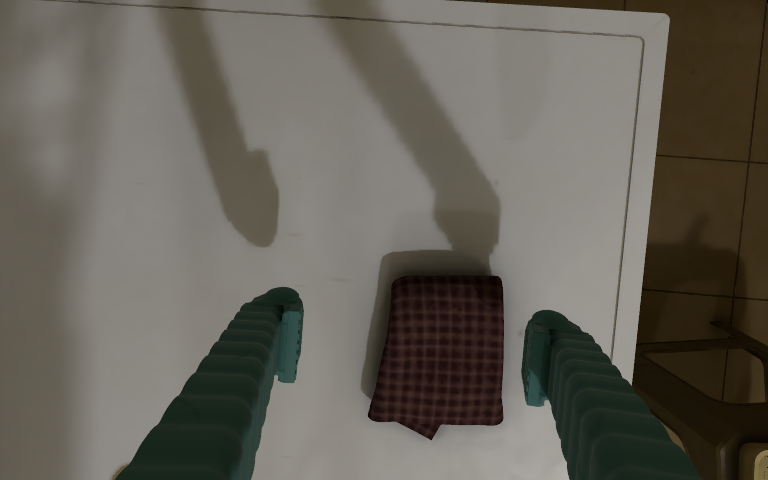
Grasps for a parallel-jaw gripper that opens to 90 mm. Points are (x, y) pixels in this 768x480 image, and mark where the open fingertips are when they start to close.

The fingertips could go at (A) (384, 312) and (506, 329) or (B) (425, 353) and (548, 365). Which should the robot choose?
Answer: A

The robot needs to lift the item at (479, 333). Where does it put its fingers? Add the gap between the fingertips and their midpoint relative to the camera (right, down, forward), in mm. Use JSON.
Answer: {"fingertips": [[383, 320], [505, 334]], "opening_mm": 90, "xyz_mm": [44, 64, 382]}

